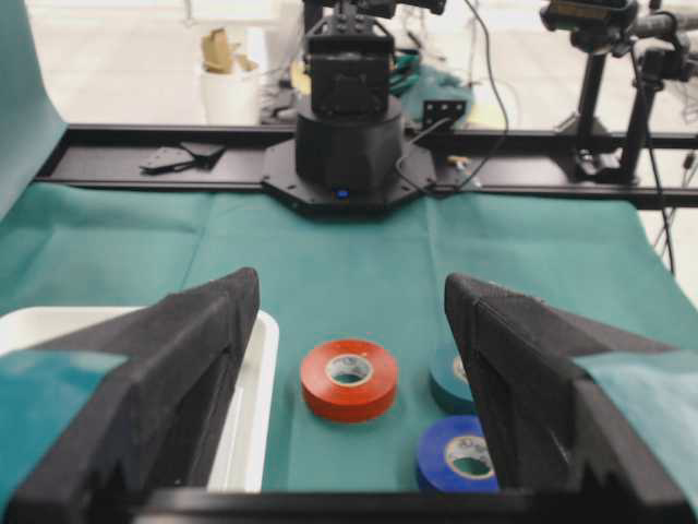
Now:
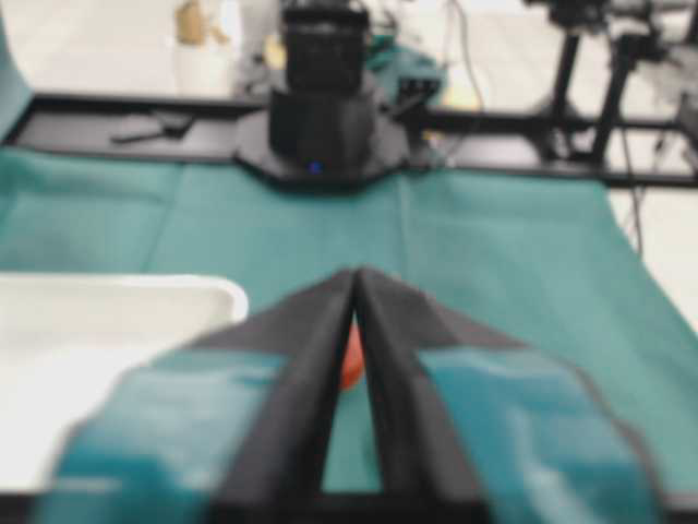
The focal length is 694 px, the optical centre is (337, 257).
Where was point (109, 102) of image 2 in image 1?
[140, 134]
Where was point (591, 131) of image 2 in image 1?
[619, 148]
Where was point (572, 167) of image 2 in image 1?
[600, 185]
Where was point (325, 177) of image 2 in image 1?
[353, 202]
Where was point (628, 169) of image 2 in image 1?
[657, 185]
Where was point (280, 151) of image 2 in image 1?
[307, 177]
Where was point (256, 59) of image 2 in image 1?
[283, 85]
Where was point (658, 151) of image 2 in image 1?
[687, 166]
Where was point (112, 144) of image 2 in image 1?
[145, 175]
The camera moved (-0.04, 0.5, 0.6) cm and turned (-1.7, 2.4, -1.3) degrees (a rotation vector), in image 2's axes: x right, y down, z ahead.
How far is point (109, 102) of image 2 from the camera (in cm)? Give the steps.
In image 1: (140, 134)
Lens distortion: small
Corrected for the turn = (140, 134) rotated by (1.7, -2.4, 1.3) degrees = (110, 106)
Disparity in y = 106 - 102 = 4 px, too small to triangulate
Depth by eye ≈ 94.4 cm
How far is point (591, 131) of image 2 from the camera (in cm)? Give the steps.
In image 1: (619, 148)
Lens distortion: small
Corrected for the turn = (619, 148) rotated by (1.7, -2.4, 1.3) degrees = (590, 135)
Disparity in y = 135 - 131 = 4 px, too small to triangulate
Depth by eye ≈ 96.8 cm
